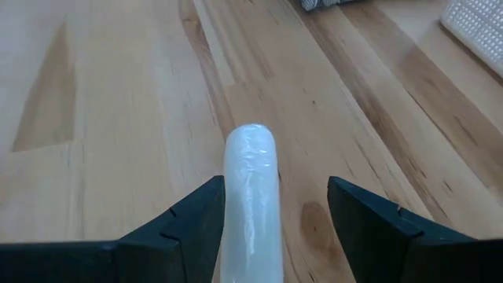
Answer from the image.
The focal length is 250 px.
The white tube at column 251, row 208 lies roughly 0.015 m from the fingertips.
